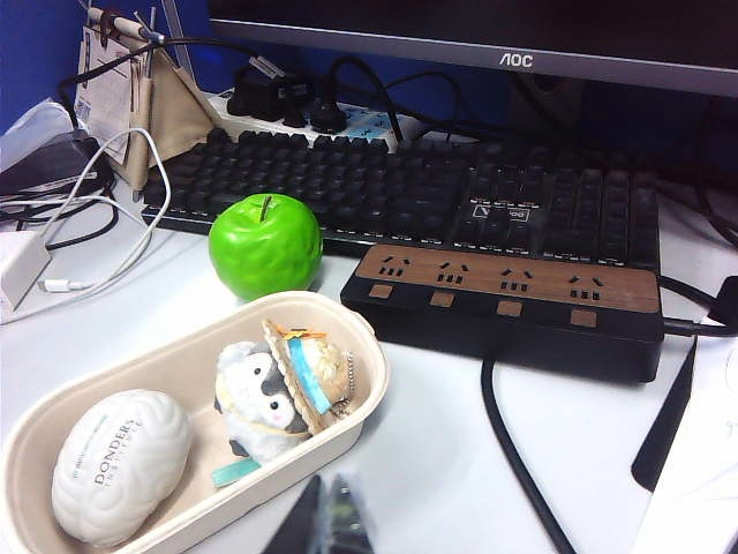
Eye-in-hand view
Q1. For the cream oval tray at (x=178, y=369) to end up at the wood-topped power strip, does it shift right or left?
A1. Right

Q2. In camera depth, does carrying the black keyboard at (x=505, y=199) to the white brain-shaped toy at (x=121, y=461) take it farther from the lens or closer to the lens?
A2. Closer

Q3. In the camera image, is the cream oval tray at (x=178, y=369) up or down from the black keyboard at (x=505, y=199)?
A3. Down

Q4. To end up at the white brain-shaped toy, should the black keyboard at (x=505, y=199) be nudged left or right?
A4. Left

